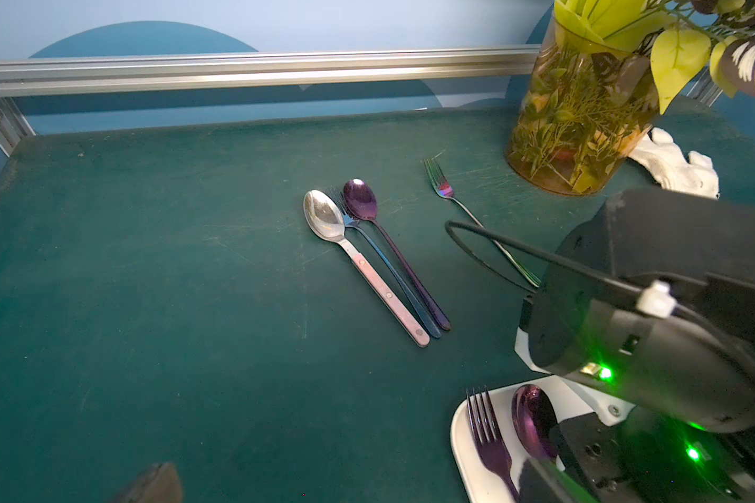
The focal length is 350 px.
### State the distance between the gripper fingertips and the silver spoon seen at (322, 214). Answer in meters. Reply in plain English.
Straight-line range from the fingertips to the silver spoon seen at (322, 214): 0.313 m.

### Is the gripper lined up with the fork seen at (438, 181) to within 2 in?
no

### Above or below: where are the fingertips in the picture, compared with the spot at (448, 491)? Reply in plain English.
The fingertips appear above the spot at (448, 491) in the picture.

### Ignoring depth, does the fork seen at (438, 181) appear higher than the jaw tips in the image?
Yes.

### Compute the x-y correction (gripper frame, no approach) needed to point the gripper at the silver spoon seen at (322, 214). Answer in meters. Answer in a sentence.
To line the gripper up with the silver spoon seen at (322, 214) in its own frame, it should move 0.030 m to the left and 0.046 m down.

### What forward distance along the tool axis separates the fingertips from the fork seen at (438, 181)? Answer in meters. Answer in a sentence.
The approach depth from the fingertips to the fork seen at (438, 181) is about 0.390 m.

